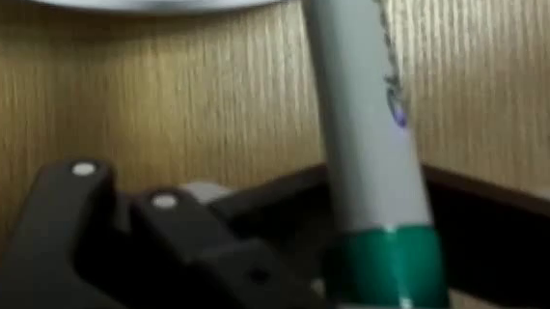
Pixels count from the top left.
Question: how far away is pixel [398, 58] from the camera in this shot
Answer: The range from the camera to pixel [398, 58] is 282 mm.

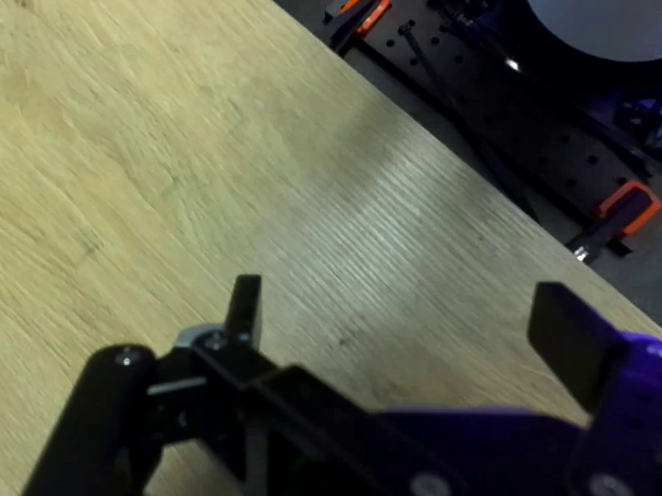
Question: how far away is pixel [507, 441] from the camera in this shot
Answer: The range from the camera to pixel [507, 441] is 90 mm.

